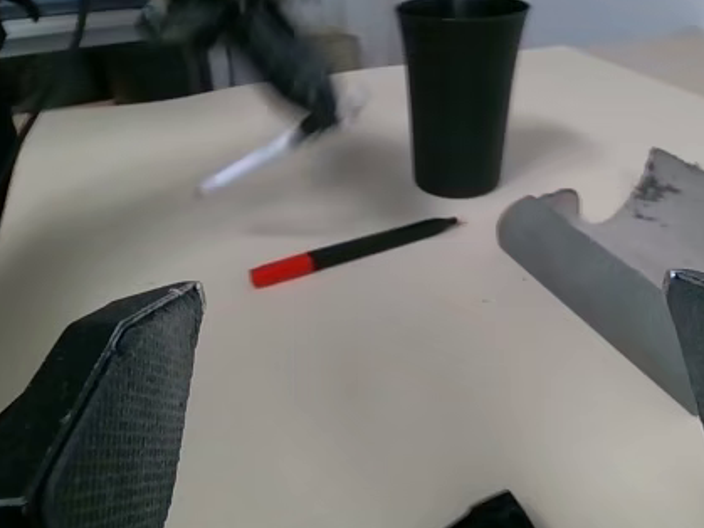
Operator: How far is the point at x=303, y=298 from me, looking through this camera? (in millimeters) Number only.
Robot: 343
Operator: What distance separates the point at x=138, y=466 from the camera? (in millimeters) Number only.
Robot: 75
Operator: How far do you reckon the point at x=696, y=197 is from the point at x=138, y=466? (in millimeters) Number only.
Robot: 355
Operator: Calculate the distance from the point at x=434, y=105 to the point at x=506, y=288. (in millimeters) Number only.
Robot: 130
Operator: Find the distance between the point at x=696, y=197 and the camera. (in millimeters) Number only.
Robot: 354
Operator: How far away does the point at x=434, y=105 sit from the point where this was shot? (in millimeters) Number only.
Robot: 404
